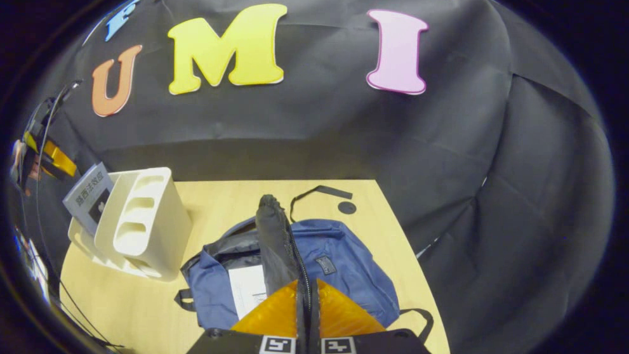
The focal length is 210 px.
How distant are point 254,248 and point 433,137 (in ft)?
2.047

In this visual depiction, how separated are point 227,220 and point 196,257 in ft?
0.572

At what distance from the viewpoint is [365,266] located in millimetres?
418

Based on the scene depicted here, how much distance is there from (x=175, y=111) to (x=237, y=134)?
0.240 meters

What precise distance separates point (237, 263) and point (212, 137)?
425 millimetres

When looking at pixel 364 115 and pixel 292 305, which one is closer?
pixel 292 305

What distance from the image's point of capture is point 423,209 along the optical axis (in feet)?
2.419

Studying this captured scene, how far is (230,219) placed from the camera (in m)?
0.560

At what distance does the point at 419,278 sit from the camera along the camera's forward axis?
0.424m

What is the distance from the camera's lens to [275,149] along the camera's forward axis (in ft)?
2.045

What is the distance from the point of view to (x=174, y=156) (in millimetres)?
610

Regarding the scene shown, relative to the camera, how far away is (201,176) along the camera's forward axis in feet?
2.237

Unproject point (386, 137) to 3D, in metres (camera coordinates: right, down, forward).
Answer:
(0.219, -0.142, 0.611)

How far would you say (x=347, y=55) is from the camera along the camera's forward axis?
45.6 centimetres

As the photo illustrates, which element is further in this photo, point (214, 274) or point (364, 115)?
point (364, 115)

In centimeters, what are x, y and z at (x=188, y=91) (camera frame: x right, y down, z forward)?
(-37.0, -31.5, 50.3)

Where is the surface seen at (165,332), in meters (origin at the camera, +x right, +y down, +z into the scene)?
(-0.331, 0.366, 0.233)

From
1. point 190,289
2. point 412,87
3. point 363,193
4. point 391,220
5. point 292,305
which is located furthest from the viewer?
point 363,193

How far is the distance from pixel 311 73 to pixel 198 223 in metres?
0.570

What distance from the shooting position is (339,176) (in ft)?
2.386

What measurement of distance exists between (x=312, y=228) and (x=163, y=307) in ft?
1.450

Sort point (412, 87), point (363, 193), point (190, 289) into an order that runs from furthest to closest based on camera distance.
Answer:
point (363, 193) > point (412, 87) > point (190, 289)

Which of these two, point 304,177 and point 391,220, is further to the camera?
point 304,177
